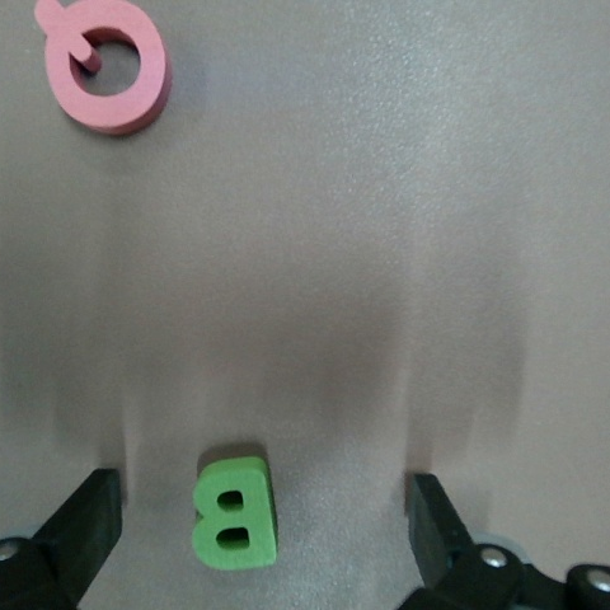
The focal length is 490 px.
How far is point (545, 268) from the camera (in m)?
0.14
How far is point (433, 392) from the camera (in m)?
0.15
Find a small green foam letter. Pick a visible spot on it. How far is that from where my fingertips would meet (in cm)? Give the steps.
Where the fingertips would meet: at (266, 496), depth: about 16.4 cm
Small green foam letter: at (235, 530), depth: about 15.0 cm
Ahead = object depth - fingertip depth = 15.0 - 16.4 = -1.4 cm
Right of the fingertips: about -0.9 cm
Down from the fingertips: about 0.5 cm
Distance = sqrt(ahead^2 + right^2 + down^2) = sqrt((-1.4)^2 + (-0.9)^2 + 0.5^2) = 1.7 cm
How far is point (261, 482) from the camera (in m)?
0.14
